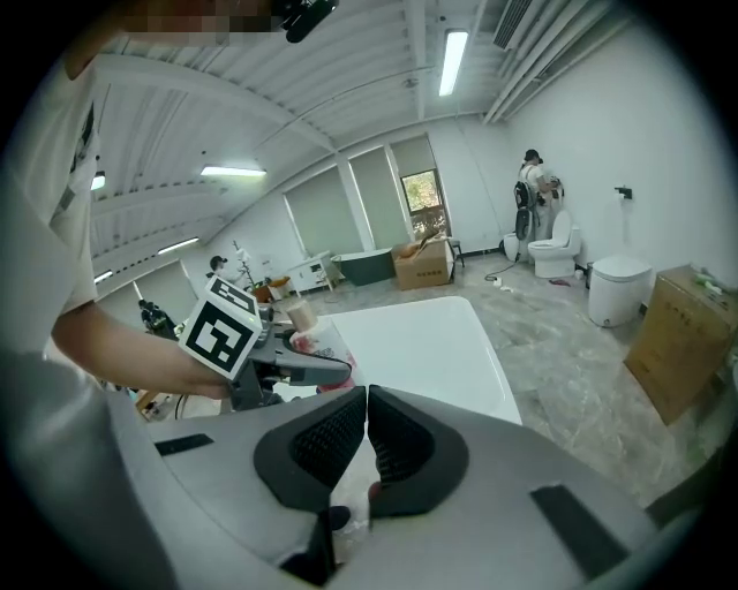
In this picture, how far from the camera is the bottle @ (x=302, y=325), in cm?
About 20.5 cm.

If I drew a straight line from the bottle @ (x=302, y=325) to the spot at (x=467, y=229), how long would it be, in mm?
About 3831 mm.

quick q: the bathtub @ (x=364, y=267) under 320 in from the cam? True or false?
True.

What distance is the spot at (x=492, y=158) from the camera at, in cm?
About 233.5 cm.

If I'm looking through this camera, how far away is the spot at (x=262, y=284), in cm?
About 444.1 cm.

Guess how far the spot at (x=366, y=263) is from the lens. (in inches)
About 128.1 in.

